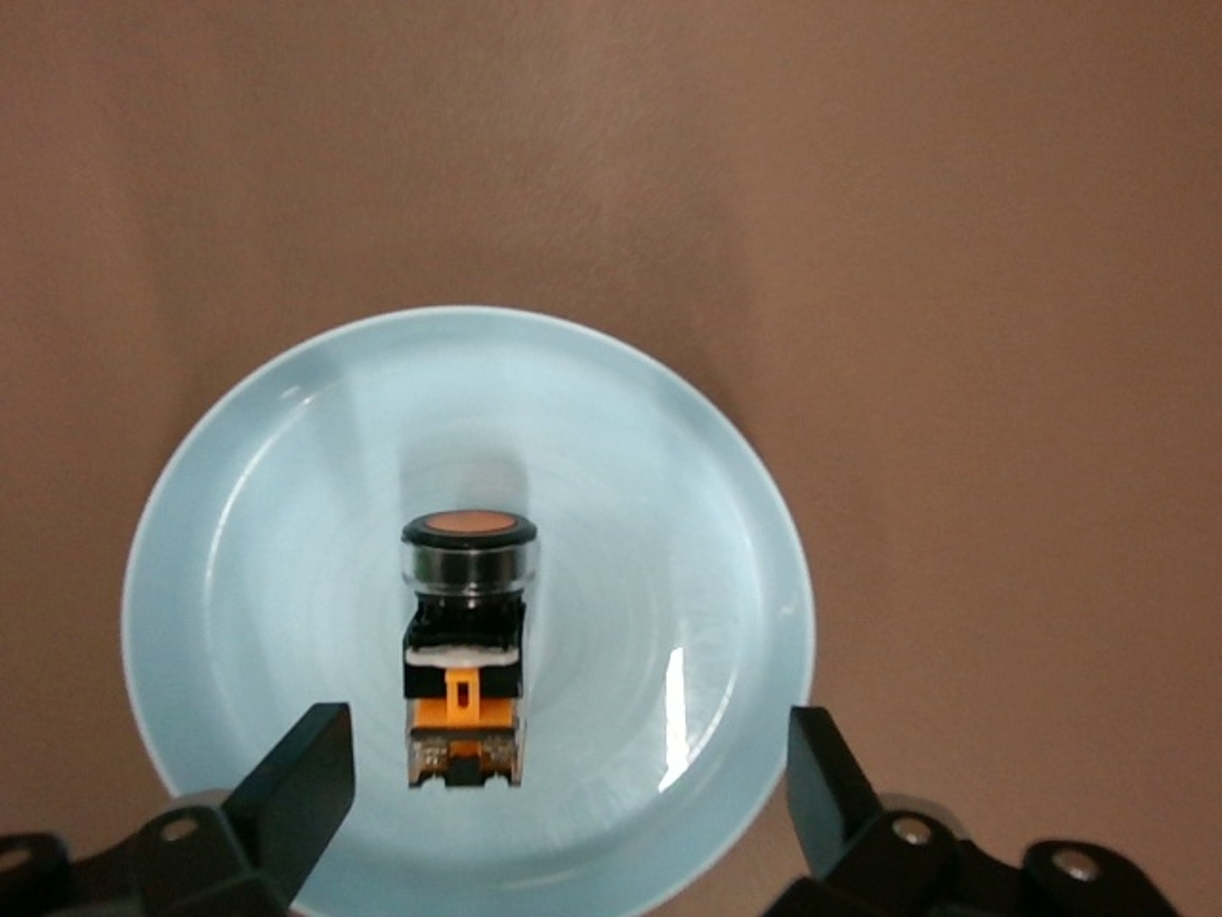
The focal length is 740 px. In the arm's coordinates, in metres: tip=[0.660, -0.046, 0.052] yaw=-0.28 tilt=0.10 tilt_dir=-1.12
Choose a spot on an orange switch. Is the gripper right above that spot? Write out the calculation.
Orange switch: pixel (466, 642)
Going straight down, the gripper lands at: (569, 649)
Gap right in the image ≈ -0.025 m
Gap up in the image ≈ 0.017 m
Image right, in the arm's axes = (cos(yaw), sin(yaw)) = (cos(-0.28), sin(-0.28)) = (0.961, -0.276)
Image up, in the arm's axes = (-sin(yaw), cos(yaw)) = (0.276, 0.961)
Move = gap right × image right + gap up × image up = -0.025 × (0.961, -0.276) + 0.017 × (0.276, 0.961) = (-0.019, 0.023) m
New position = tip + move = (0.660, -0.046) + (-0.019, 0.023) = (0.641, -0.023) m
Length of the move = √((-0.019)² + 0.023²) = 0.030 m
Lined up (within 0.02 m)? 0.030 ≥ 0.02, so no
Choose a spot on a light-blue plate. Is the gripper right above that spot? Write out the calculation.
Light-blue plate: pixel (251, 574)
Going straight down, the gripper lands at: (569, 649)
Gap right in the image ≈ -0.090 m
Gap up in the image ≈ 0.026 m
Image right, in the arm's axes = (cos(yaw), sin(yaw)) = (cos(-0.28), sin(-0.28)) = (0.961, -0.276)
Image up, in the arm's axes = (-sin(yaw), cos(yaw)) = (0.276, 0.961)
Move = gap right × image right + gap up × image up = -0.090 × (0.961, -0.276) + 0.026 × (0.276, 0.961) = (-0.079, 0.050) m
New position = tip + move = (0.660, -0.046) + (-0.079, 0.050) = (0.581, 0.004) m
Length of the move = √((-0.079)² + 0.050²) = 0.093 m
Lined up (within 0.02 m)? 0.093 ≥ 0.02, so no
